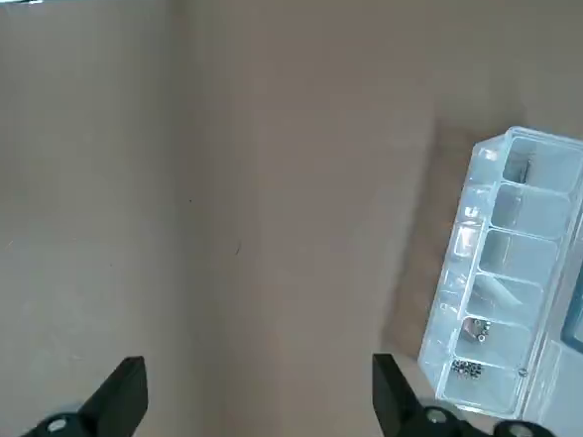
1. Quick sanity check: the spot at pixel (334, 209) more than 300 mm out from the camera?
Yes.
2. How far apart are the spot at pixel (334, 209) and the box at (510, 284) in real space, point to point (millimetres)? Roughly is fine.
Looks like 249 mm.
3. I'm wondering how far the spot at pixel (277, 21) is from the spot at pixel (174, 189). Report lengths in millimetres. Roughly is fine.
279 mm or so.
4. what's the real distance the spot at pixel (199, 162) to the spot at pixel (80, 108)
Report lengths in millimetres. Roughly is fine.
I get 188 mm.
